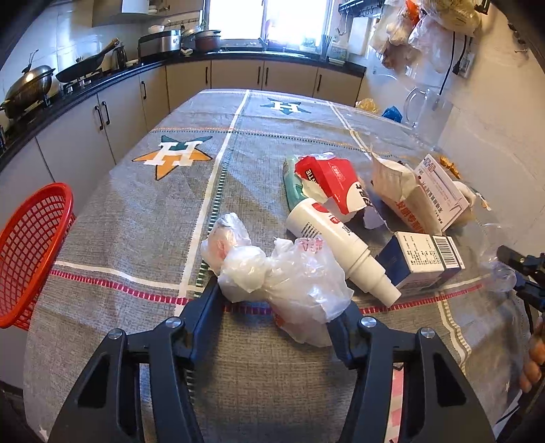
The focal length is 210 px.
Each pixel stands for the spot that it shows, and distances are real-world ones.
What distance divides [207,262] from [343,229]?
8.8 centimetres

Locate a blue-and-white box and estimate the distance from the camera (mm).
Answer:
[422,258], 117 mm

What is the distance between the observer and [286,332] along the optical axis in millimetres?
113

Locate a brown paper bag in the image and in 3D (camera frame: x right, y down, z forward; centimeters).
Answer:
(395, 184), at (10.5, -3.6, 15.2)

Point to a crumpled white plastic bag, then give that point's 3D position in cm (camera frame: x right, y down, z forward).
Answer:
(272, 272), at (0.1, 2.0, 9.1)

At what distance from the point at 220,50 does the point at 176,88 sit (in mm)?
586

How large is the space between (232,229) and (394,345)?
0.098 metres

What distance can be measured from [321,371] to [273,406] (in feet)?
0.113

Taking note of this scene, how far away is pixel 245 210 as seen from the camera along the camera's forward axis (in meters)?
0.174

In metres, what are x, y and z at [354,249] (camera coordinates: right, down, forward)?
(0.054, 0.015, 0.128)

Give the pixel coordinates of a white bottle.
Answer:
[334, 245]

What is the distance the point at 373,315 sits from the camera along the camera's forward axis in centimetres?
12.4

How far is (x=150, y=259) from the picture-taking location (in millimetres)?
131

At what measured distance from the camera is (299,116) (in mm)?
355

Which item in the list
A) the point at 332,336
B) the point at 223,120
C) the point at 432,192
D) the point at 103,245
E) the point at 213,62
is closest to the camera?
the point at 332,336

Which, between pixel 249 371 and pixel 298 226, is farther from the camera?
pixel 298 226

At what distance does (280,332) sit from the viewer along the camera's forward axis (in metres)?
0.113

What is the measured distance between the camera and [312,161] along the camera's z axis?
17.8cm

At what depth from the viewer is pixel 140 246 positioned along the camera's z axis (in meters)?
0.136

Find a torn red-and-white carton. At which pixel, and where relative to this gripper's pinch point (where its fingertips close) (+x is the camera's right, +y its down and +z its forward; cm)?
(336, 184), offset (5.2, -6.8, 2.8)

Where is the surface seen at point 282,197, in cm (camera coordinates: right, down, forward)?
(1.1, -2.7, 19.2)

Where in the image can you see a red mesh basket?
[30,252]

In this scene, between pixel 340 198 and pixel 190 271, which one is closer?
pixel 190 271
